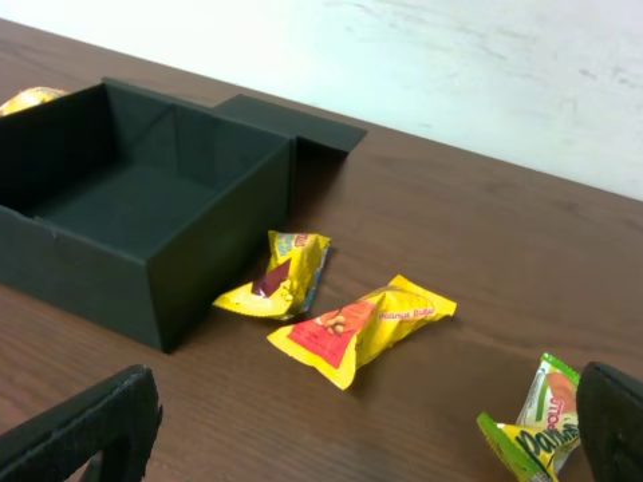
Which side of the green packet at [532, 443], left or right from the camera's view, is farther from the yellow candy packet at [339, 340] for a hand to reach in? Right
If this photo were flipped upside down, would the yellow candy packet at [339, 340] appear below the green packet at [532, 443]? Yes
If a hook dragged the green packet at [532, 443] horizontally until it reached the nearer side edge of the picture, would it move left or right? Right
